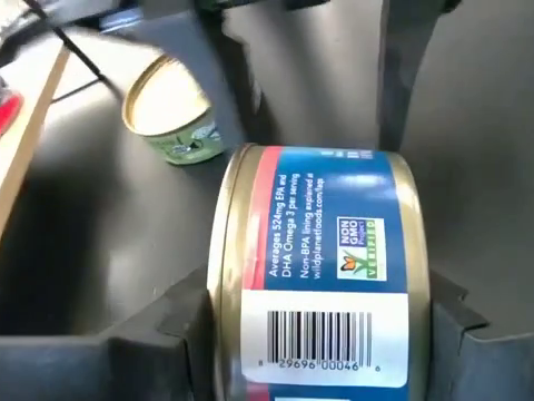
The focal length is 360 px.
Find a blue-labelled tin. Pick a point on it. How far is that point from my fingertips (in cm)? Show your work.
Where the fingertips would meet: pixel (304, 267), depth ≈ 11.0 cm
Blue-labelled tin: pixel (318, 280), depth ≈ 7.8 cm
Ahead = object depth − fingertip depth = 7.8 − 11.0 = -3.2 cm
Right of the fingertips ≈ 0.0 cm
Down from the fingertips ≈ -0.3 cm
Total distance = √(ahead² + right² + down²) = √((-3.2)² + 0.0² + (-0.3)²) = 3.2 cm
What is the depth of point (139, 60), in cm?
32.7
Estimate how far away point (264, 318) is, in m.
0.077
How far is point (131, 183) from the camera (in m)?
0.241
